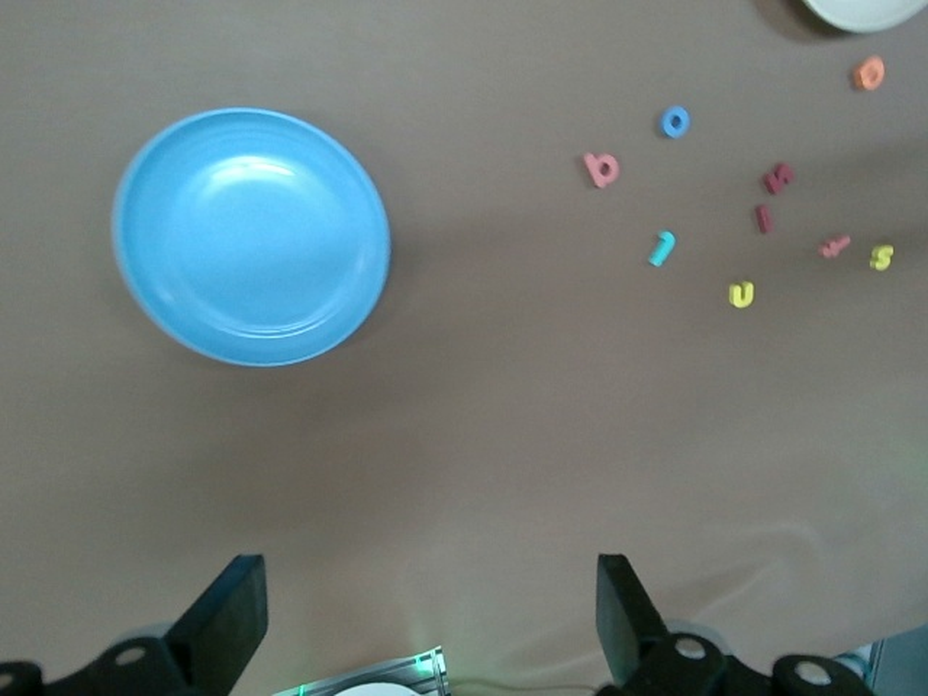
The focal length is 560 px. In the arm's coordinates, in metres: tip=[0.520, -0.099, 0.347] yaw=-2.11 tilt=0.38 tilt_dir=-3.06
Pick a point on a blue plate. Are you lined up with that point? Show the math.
Blue plate: pixel (253, 235)
Spot straight below the gripper: (362, 278)
Gap right in the picture ≈ -0.083 m
Gap up in the picture ≈ 0.040 m
Picture right, in the arm's axes = (cos(yaw), sin(yaw)) = (cos(-2.11), sin(-2.11)) = (-0.513, -0.858)
Picture up, in the arm's axes = (-sin(yaw), cos(yaw)) = (0.858, -0.513)
Move = gap right * picture right + gap up * picture up = -0.083 * (-0.513, -0.858) + 0.040 * (0.858, -0.513) = (0.077, 0.051) m
Goal = tip + move = (0.520, -0.099) + (0.077, 0.051) = (0.597, -0.048) m
Length of the move = sqrt(0.077^2 + 0.051^2) = 0.092 m
Lined up (within 0.02 m)? 0.092 >= 0.02, so no
